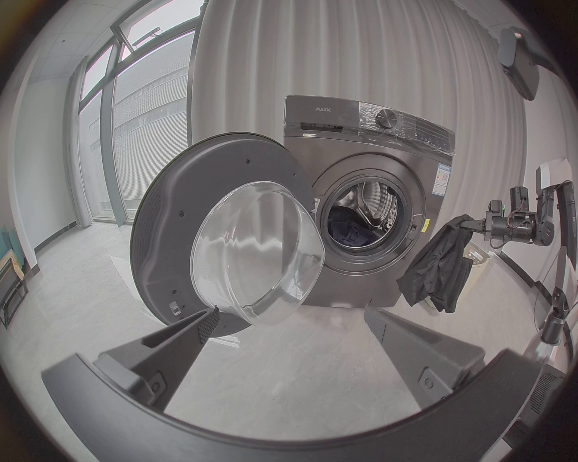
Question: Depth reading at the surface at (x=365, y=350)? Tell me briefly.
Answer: Looks like 49.9 centimeters.

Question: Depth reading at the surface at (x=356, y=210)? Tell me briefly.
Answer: Looks like 77.7 centimeters.

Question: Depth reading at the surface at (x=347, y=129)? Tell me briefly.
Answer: Looks like 37.2 centimeters.

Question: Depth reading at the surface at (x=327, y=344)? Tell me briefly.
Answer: Looks like 54.1 centimeters.

